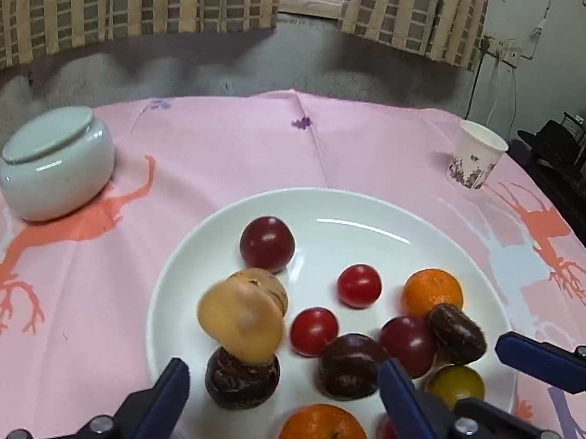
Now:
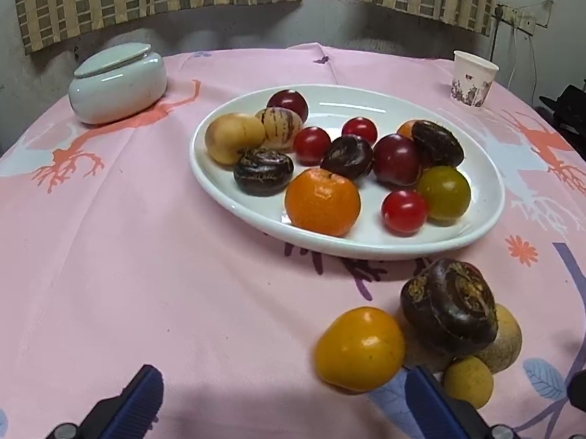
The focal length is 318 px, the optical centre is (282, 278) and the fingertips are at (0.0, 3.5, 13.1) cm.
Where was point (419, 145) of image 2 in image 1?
[437, 337]
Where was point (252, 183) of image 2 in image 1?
[229, 400]
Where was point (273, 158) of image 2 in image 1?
[256, 367]
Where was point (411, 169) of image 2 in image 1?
[425, 364]
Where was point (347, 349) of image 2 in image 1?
out of view
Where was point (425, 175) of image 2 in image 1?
[439, 376]
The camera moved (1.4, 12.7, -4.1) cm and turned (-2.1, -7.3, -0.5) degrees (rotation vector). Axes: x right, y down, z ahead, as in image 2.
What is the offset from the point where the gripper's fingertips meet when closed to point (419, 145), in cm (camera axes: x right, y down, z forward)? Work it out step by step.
Match in image 1: (437, 337)
Lens distortion: too large to triangulate
Estimated depth ≈ 19.9 cm
Right of the camera ≈ 9.8 cm
Down from the camera ≈ -9.6 cm
Offset = (right, down, depth) − fingertips = (9.8, -9.6, 19.9) − (0.0, 3.5, 13.1) = (9.8, -13.1, 6.8) cm
If I closed now, would that point be between the fingertips? no
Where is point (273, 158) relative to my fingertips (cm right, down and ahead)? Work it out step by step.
Match in image 1: (256, 367)
Lens distortion: small
With the camera's turn undone = (256, 367) rotated by (2.1, 7.3, 0.5) degrees = (296, 354)
Shift in y = 354 − 158 = 196 px
Pixels from centre = 354 − 278 = 76 px
Depth = (focal length × move down − pixels from centre × move ahead) ÷ shift = (318 × 12.7 − 76 × (-4.1)) ÷ 196 = (4038.6 − (-311.6)) ÷ 196 = 4350.2 ÷ 196 = 22.2 cm
Right of the camera ≈ -0.7 cm
Down from the camera ≈ -8.9 cm
Offset = (right, down, depth) − fingertips = (-0.7, -8.9, 22.2) − (0.0, 3.5, 13.1) = (-0.7, -12.4, 9.1) cm
If I closed now, would that point be between the fingertips? no
